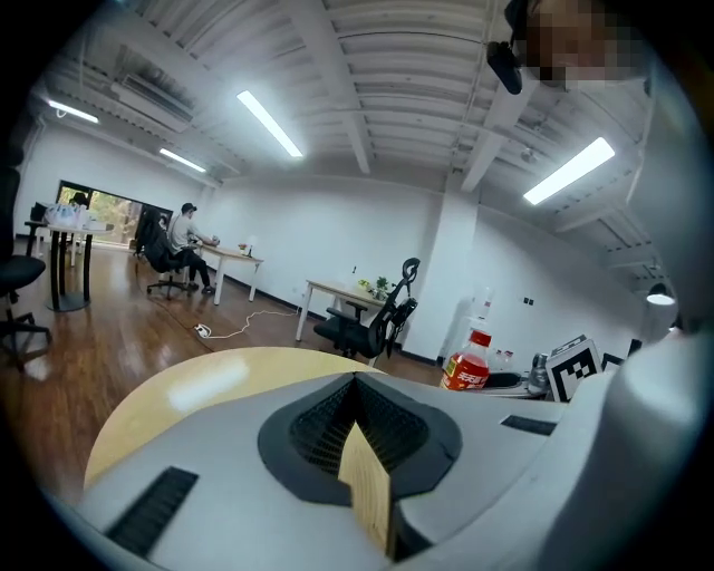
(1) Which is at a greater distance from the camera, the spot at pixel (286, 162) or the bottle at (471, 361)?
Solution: The spot at pixel (286, 162) sits farther back.
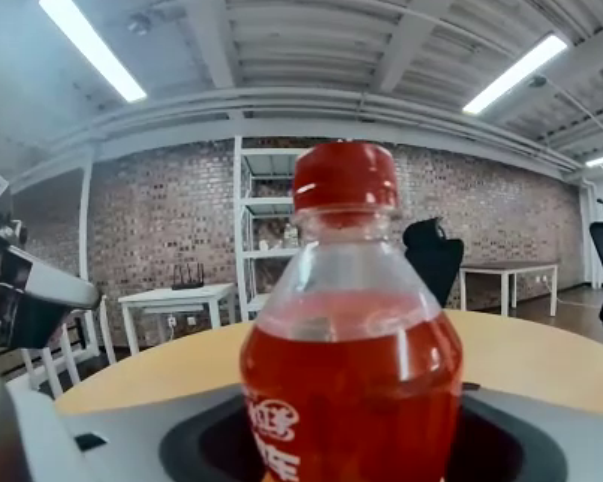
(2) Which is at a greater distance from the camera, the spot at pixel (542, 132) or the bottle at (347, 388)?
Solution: The spot at pixel (542, 132) sits farther back.
